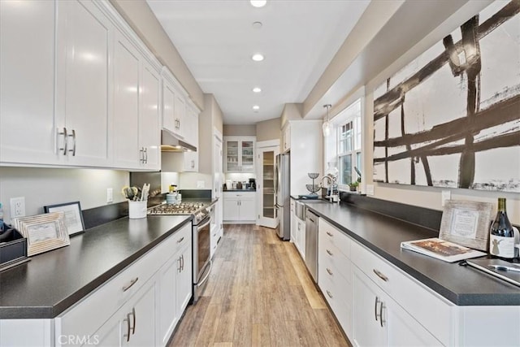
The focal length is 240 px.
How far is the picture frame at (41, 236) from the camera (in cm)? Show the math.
Edges: (15, 227), (64, 215)
Real span ≈ 26.1 cm
Span in pixels = √((64 - 15)² + (227 - 215)²) = 50 px
Distance from the camera = focal length × real span / span in pixels = 240 × 26.1 / 50 = 125.3 cm
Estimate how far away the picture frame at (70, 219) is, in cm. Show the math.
Edges: (44, 212), (81, 207)
Real span ≈ 24.3 cm
Span in pixels = √((81 - 44)² + (212 - 207)²) = 37 px
Distance from the camera = focal length × real span / span in pixels = 240 × 24.3 / 37 = 157.6 cm
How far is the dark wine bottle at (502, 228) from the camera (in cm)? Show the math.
Edges: (502, 197), (502, 258)
Real span ≈ 28.6 cm
Span in pixels = 258 - 197 = 61 px
Distance from the camera = focal length × real span / span in pixels = 240 × 28.6 / 61 = 112.5 cm
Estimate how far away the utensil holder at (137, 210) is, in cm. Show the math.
Edges: (128, 209), (147, 209)
Real span ≈ 17.4 cm
Span in pixels = 147 - 128 = 19 px
Distance from the camera = focal length × real span / span in pixels = 240 × 17.4 / 19 = 219.8 cm
